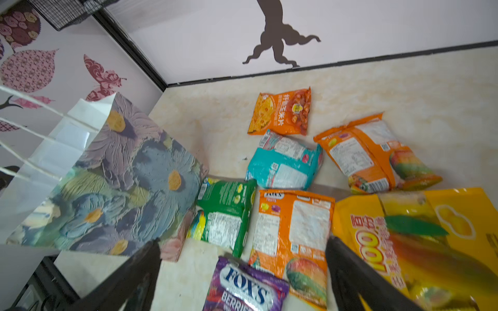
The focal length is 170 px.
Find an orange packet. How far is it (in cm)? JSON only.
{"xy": [281, 110], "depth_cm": 44.5}
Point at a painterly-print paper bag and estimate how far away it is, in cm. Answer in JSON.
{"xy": [122, 201], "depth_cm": 25.7}
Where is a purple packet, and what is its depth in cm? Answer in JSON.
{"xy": [244, 288], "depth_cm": 27.9}
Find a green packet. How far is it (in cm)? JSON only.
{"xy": [225, 200], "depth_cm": 36.9}
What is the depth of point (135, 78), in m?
0.766
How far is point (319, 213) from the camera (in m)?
0.288
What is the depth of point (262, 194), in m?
0.349
